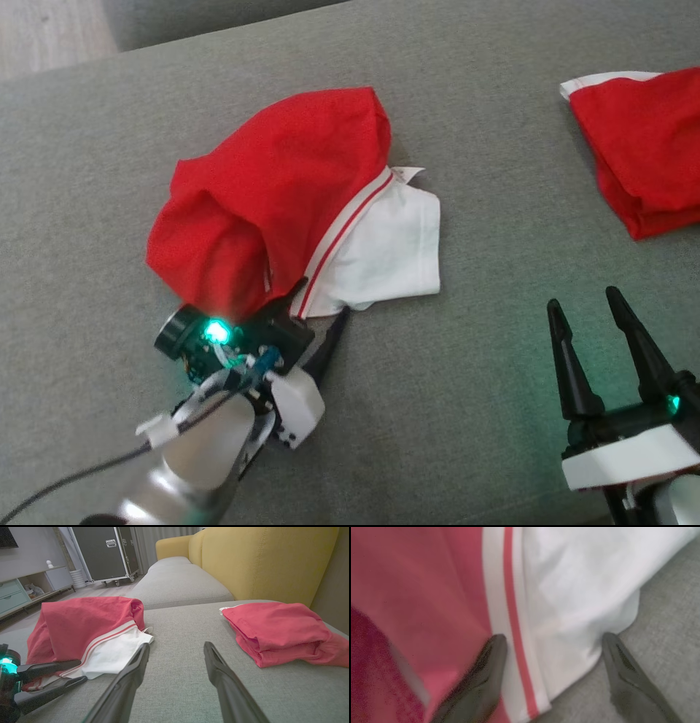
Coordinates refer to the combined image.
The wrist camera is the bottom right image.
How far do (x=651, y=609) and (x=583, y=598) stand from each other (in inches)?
1.22

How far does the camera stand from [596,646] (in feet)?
0.334

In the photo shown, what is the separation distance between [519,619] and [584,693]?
1.63 inches

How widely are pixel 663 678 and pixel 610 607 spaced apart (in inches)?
1.38

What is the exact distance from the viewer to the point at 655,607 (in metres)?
0.105

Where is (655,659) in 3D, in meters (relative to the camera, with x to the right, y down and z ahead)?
(0.051, 0.014, 0.092)

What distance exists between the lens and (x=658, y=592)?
0.359ft

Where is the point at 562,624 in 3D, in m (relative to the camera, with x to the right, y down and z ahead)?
(0.017, 0.000, 0.108)

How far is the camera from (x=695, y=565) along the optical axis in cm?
11.4

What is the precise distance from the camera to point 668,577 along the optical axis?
0.113m

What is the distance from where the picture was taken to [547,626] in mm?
110

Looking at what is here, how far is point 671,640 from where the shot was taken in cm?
9.5

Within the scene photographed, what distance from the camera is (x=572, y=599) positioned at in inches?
4.32

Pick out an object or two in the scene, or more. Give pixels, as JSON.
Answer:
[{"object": "striped band", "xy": [510, 596]}]

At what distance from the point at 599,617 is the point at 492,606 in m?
0.046
